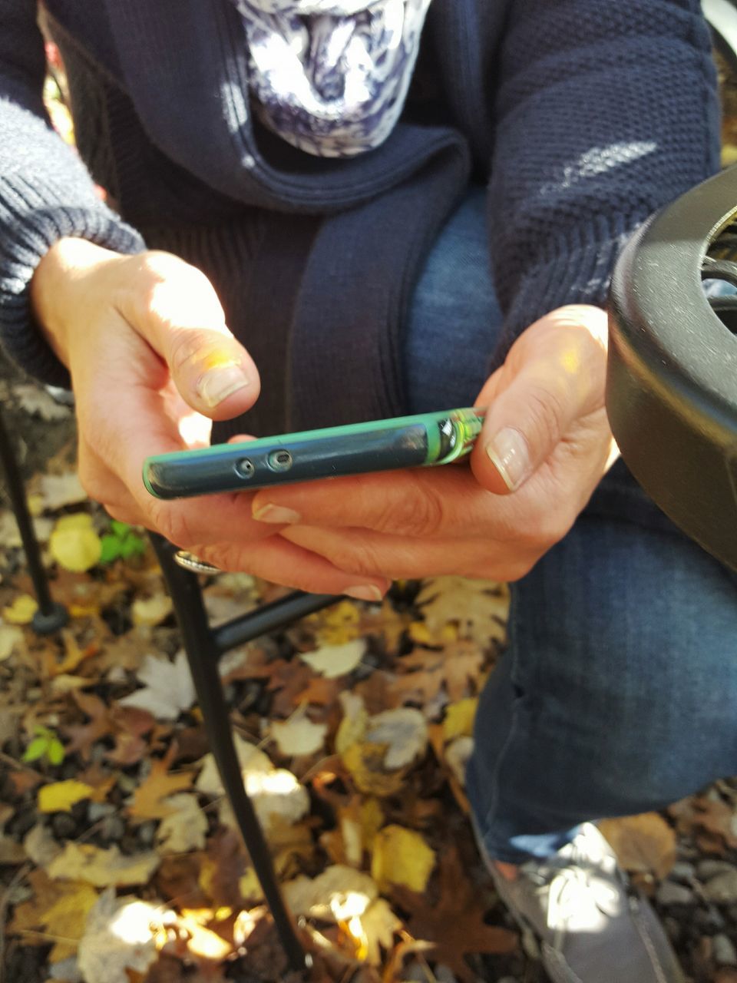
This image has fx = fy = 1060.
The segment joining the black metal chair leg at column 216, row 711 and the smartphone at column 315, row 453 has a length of thirty-six centimetres.
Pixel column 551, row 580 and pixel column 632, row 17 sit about thirty-five centimetres from each other.
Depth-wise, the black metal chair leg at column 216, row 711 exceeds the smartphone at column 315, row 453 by thirty-one centimetres.
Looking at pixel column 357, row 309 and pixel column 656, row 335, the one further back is pixel column 357, row 309.
